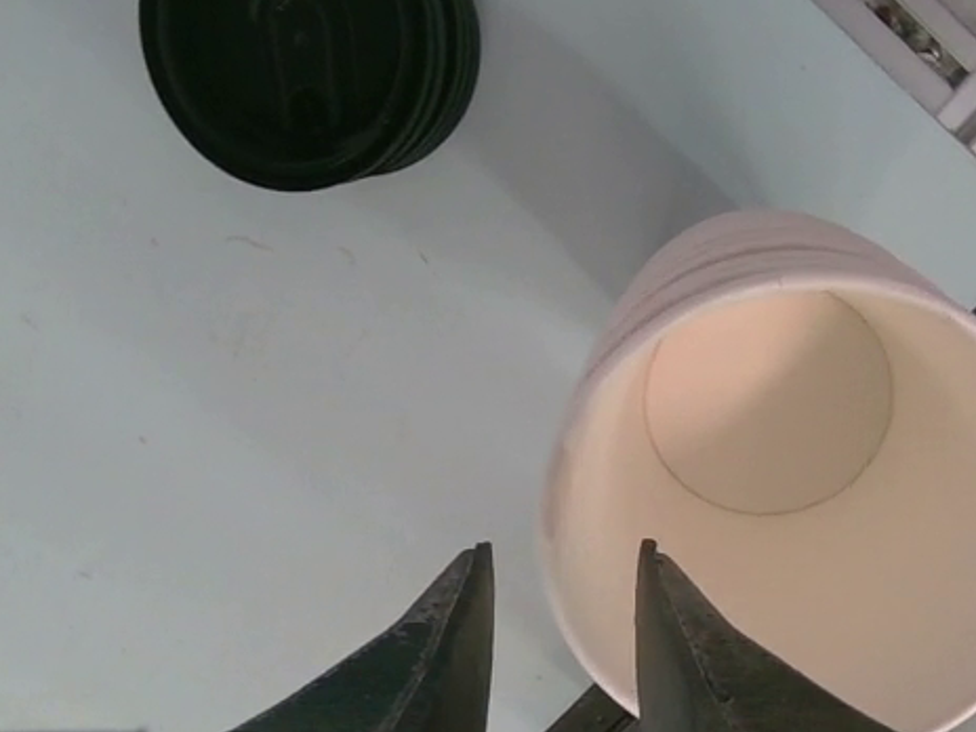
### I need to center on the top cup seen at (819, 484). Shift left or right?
right

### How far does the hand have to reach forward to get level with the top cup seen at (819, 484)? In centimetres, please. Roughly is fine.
6

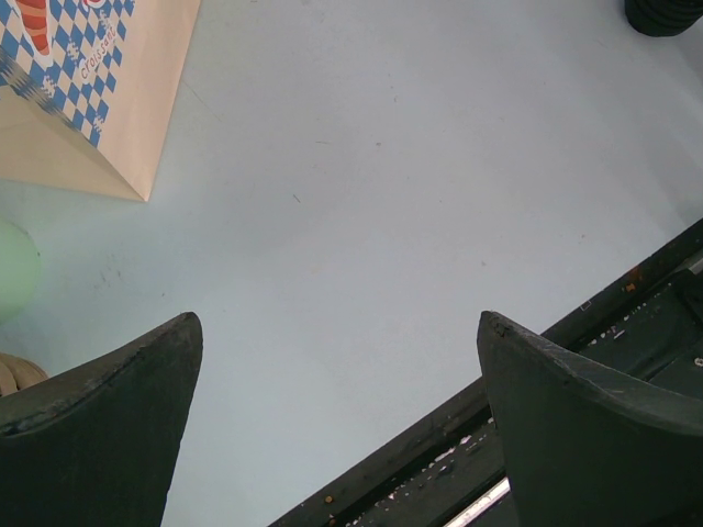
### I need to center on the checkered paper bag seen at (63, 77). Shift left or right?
left

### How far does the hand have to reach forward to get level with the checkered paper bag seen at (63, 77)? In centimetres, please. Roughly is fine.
20

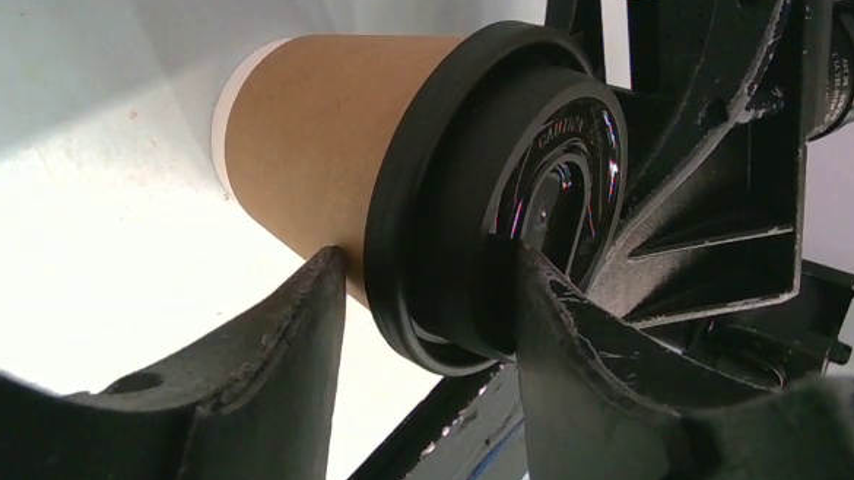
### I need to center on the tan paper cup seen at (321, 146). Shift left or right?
left

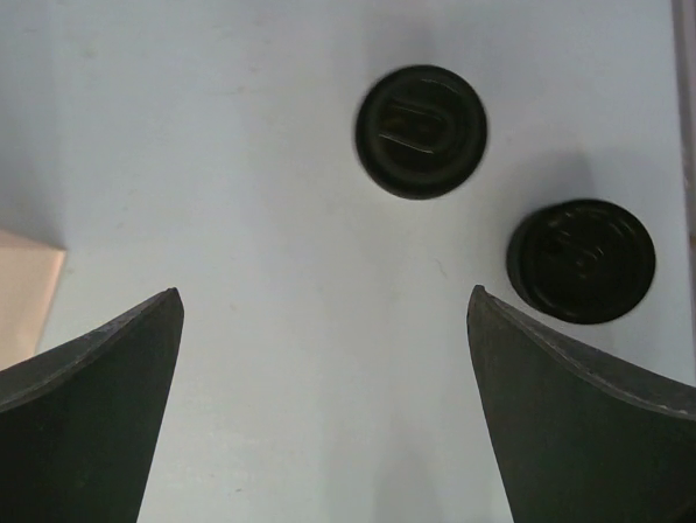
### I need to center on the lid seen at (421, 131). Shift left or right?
right

